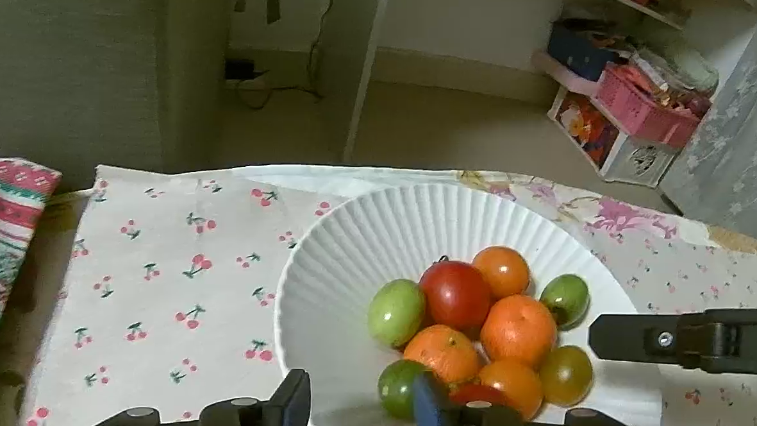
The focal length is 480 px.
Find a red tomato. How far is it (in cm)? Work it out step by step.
Pixel: (459, 295)
Endpoints: (419, 283), (490, 305)
Size in the image = sqrt((490 - 419)^2 + (305 - 283)^2) = 74 px
Actual size: about 4.0 cm
Depth = focal length * actual size / size in the image = 480 * 4.0 / 74 = 25.9 cm
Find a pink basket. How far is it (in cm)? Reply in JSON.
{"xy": [619, 95], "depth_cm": 101.8}
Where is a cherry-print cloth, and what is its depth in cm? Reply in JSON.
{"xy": [163, 313], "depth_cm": 24.3}
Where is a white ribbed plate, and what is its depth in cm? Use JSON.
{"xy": [384, 235], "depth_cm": 26.9}
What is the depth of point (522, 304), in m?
0.241
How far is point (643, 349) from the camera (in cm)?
15.0
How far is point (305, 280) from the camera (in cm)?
22.8
